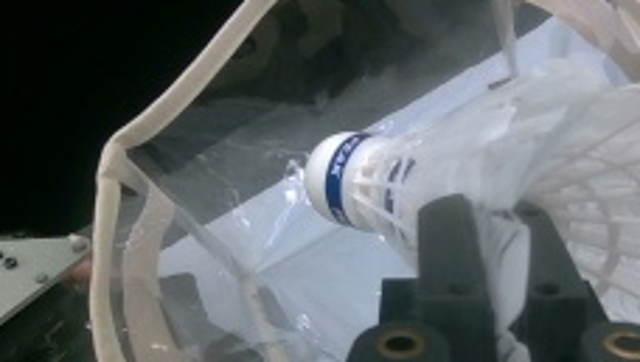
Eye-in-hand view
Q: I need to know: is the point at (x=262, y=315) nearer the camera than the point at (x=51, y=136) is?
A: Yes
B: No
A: A
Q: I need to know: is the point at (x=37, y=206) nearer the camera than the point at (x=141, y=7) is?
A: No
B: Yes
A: A
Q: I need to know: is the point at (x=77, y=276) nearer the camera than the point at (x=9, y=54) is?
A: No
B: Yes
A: B
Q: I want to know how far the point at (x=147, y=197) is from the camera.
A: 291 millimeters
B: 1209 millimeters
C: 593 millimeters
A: A
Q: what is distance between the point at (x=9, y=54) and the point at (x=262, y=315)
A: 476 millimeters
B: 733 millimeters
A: B
